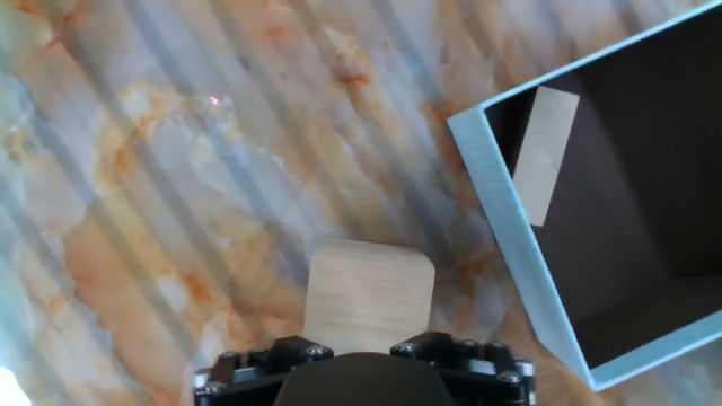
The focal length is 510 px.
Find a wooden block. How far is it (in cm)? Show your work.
Position in the image: (370, 296)
Edge pixels: (307, 292), (430, 308)
Apparent size = √((430 − 307)² + (308 − 292)²) = 124 px
Real size ≈ 5.9 cm
Distance from the camera = focal length × real size / apparent size = 510 × 5.9 / 124 = 24.3 cm
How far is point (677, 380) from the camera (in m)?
0.32
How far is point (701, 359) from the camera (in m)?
0.31
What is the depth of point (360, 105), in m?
0.29
